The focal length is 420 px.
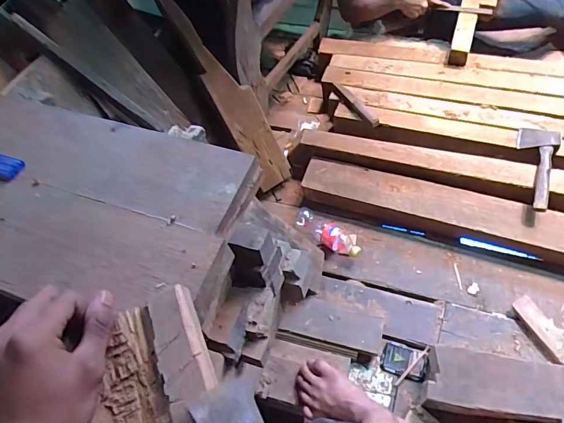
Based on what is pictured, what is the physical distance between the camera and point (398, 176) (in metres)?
1.146

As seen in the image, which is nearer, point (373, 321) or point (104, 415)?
point (104, 415)

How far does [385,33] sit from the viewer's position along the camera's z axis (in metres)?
1.571

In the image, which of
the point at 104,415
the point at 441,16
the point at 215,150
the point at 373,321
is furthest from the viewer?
the point at 441,16

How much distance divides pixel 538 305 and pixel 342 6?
3.680 feet

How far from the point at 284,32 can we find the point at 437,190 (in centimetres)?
91.8

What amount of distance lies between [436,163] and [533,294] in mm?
411

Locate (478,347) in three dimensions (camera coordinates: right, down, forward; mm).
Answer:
(462, 317, 957)

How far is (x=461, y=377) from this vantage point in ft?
2.810

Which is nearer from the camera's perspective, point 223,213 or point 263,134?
point 223,213

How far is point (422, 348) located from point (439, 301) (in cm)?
13.1

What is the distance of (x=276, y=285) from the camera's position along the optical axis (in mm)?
600

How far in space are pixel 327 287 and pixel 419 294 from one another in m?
0.234

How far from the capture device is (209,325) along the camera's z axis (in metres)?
0.515

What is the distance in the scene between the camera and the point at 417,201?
1.104 metres

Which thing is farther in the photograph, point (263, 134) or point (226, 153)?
point (263, 134)

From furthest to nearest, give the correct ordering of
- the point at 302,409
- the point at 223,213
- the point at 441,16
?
the point at 441,16 → the point at 302,409 → the point at 223,213

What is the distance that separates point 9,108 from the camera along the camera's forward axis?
0.552 meters

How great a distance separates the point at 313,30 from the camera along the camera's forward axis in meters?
1.422

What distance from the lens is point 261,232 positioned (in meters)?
0.515

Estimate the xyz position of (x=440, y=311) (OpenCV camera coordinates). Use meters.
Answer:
(0.393, 0.246, 1.016)

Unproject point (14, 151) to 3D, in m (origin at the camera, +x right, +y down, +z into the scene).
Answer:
(-0.301, -0.068, 0.501)

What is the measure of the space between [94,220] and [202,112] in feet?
2.372
